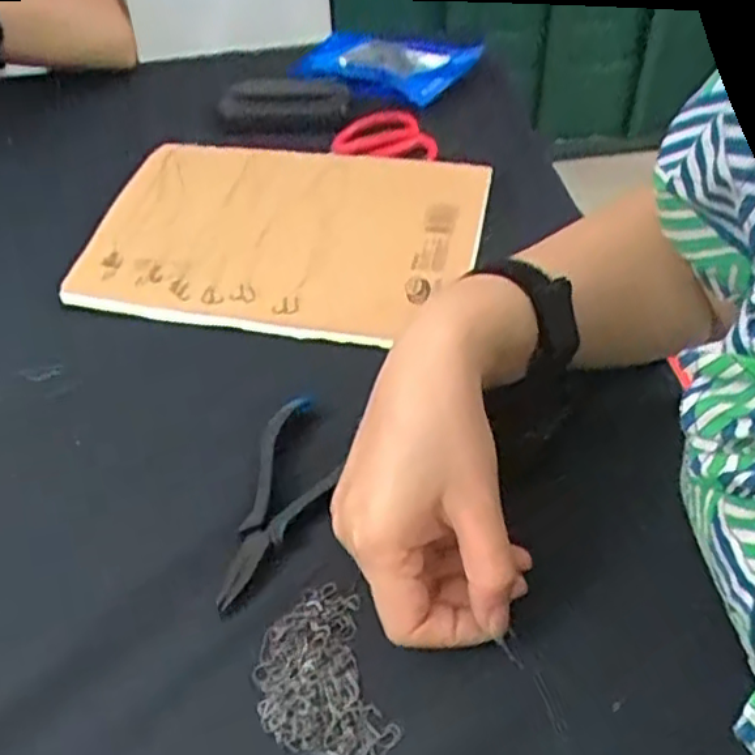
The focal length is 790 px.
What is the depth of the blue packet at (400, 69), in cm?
69.2
